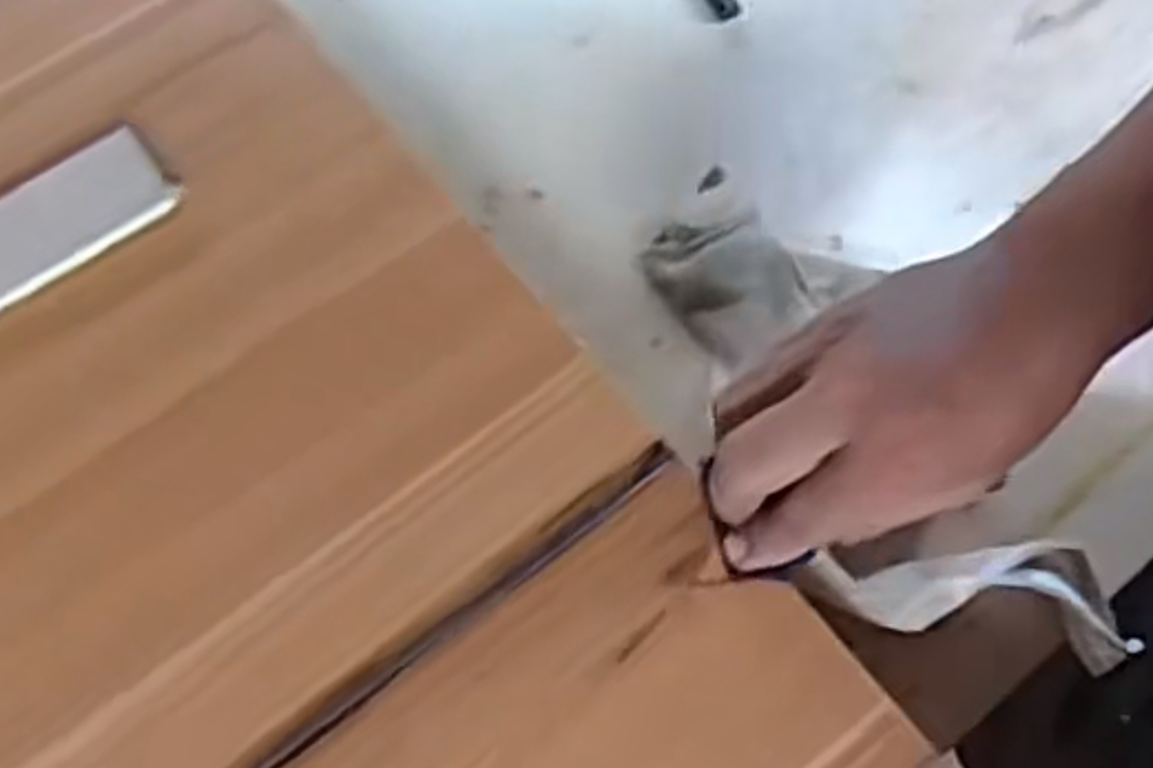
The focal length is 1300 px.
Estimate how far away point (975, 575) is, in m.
0.539
